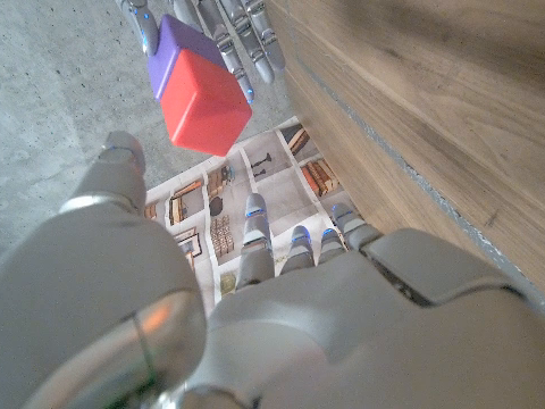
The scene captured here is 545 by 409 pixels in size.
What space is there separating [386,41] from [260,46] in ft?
0.429

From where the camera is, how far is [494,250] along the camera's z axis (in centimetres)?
22.5

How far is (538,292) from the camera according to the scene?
0.195 m

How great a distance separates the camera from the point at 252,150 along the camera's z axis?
927 millimetres

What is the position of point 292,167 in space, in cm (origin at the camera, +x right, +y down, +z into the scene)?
(6.4, -10.5, 80.0)

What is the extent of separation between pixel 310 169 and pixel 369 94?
42.1 cm

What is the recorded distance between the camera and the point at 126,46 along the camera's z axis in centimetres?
72.1

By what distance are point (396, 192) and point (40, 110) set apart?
38.86 inches

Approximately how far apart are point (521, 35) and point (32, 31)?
0.959 m

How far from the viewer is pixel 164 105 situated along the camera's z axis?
0.172 metres

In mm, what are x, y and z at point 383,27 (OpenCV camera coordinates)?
(114, -167, 262)

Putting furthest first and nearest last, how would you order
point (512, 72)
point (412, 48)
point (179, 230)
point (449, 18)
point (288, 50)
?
1. point (179, 230)
2. point (288, 50)
3. point (412, 48)
4. point (449, 18)
5. point (512, 72)

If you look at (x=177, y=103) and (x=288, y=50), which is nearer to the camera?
(x=177, y=103)

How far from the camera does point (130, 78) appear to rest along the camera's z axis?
2.531 ft

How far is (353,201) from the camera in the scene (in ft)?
2.008

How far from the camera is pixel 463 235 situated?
0.259 m

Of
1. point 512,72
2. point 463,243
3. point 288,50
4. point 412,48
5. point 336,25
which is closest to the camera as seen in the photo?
point 512,72

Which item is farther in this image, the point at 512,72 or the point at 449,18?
the point at 449,18

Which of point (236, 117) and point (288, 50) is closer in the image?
point (236, 117)

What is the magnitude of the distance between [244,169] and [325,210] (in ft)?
1.156

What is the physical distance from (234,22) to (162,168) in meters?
0.807

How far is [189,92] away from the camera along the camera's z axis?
14.9 centimetres

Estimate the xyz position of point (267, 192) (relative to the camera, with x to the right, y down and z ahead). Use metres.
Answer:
(-0.014, -0.032, 0.767)
